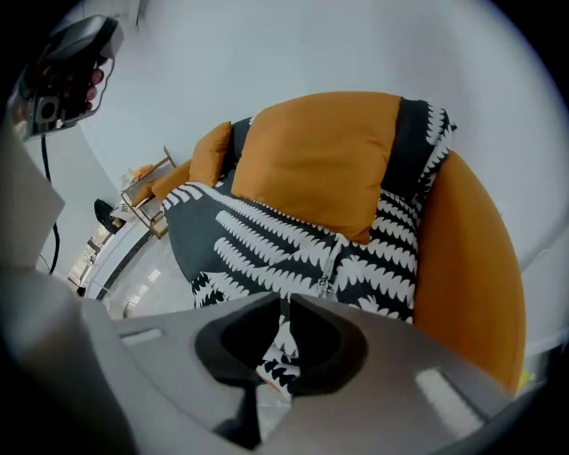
1. What is the depth value of the orange cushion at (324,160)?
Estimated at 280 mm.
2. When you look at this picture and think about how far things are from the camera, which would you say is nearer, the surface at (212,270) or the surface at (338,197)?
The surface at (338,197), I think.
3. Give the 3D distance separating the surface at (220,153) and the surface at (389,267).
About 904 mm, straight-line.
4. Does this frame include the black-and-white blanket?
Yep.
